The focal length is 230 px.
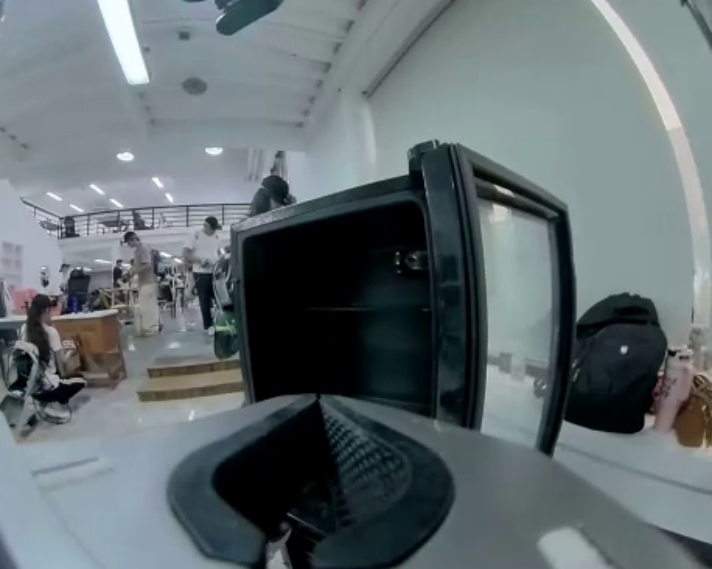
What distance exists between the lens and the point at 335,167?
2072 mm

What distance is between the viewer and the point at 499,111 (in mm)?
926

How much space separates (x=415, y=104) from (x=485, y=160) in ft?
5.32

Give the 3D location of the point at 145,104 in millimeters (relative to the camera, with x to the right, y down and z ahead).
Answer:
(-2073, -1872, 1437)

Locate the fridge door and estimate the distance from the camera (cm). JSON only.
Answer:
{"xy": [502, 296], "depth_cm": 27.2}

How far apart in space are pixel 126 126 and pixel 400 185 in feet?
11.12

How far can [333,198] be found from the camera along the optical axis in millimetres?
312

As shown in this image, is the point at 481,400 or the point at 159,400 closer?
the point at 481,400

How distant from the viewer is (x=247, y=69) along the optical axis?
1.51 m

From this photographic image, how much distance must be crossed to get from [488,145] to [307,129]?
2306 millimetres

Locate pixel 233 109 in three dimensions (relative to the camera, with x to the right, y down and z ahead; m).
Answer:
(-1.286, -1.958, 1.999)

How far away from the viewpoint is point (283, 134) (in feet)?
8.23

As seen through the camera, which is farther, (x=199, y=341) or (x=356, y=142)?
(x=199, y=341)

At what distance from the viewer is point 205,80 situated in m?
1.47

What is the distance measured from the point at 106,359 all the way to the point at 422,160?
288.1cm

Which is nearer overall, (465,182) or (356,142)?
(465,182)

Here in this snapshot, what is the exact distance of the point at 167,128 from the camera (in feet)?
6.09

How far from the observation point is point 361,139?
1791mm
